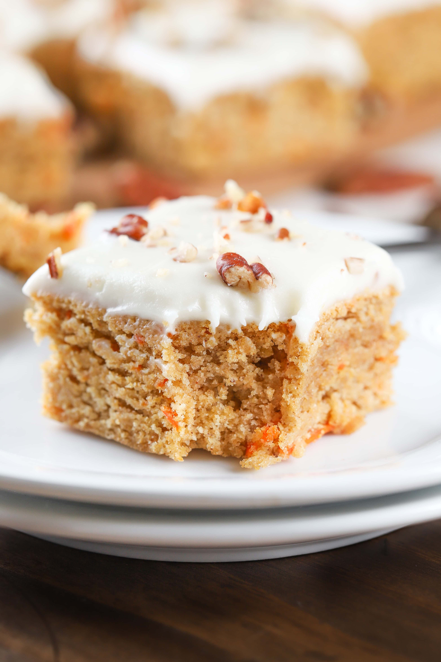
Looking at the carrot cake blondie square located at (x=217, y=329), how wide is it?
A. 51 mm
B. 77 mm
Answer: A.
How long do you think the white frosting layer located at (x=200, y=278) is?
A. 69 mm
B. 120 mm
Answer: A.
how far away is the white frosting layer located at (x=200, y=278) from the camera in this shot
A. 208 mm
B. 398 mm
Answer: A.
